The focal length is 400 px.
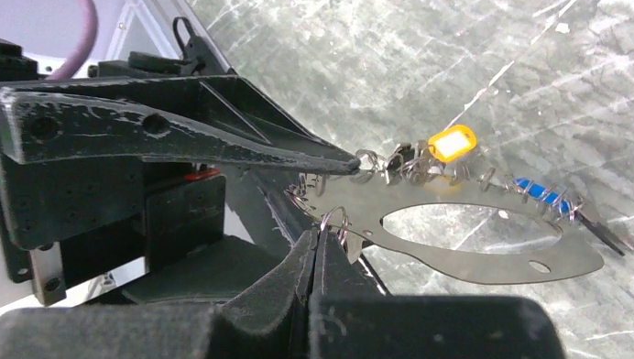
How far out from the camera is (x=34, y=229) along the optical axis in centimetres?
15.0

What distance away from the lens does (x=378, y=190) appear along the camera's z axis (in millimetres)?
180

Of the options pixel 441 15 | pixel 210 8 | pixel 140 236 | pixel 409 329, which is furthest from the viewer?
pixel 210 8

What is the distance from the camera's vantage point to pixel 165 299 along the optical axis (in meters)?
0.17

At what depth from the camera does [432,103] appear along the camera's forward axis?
341mm

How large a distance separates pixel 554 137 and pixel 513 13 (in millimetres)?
100

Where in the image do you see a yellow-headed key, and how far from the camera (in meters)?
[452,142], 0.194 meters

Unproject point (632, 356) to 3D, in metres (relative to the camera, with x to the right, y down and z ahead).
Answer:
(0.218, 0.123, 0.259)

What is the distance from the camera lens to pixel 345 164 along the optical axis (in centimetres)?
16.3

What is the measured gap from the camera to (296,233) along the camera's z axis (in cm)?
45.1

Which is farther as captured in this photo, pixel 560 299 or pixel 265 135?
pixel 560 299

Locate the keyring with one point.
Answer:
[491, 259]

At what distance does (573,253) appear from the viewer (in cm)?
27.4

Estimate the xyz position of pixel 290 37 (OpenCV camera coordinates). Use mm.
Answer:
(-28, -156, 442)

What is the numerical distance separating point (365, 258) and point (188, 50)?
370 millimetres

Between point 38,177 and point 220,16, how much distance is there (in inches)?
16.77

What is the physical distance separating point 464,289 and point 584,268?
0.09 metres

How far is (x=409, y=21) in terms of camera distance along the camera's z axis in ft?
1.15

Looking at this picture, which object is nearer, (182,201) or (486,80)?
(182,201)
